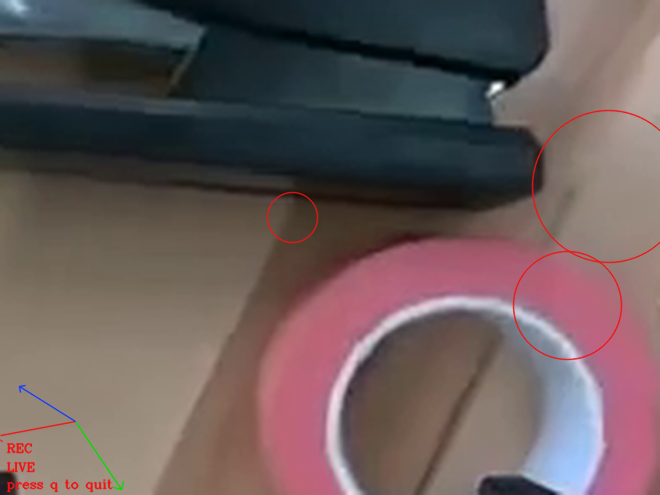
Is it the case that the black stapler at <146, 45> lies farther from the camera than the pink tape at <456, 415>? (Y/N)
N
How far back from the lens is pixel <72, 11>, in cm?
About 16.7cm
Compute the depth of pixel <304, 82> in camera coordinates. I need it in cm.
About 16.7cm
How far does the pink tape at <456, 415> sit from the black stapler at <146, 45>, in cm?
About 8.5cm
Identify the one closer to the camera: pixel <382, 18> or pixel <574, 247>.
Pixel <382, 18>
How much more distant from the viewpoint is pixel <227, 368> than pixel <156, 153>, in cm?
About 3.3cm
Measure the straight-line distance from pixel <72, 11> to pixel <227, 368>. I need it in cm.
About 6.7cm
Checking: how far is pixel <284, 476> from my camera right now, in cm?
About 17.1cm
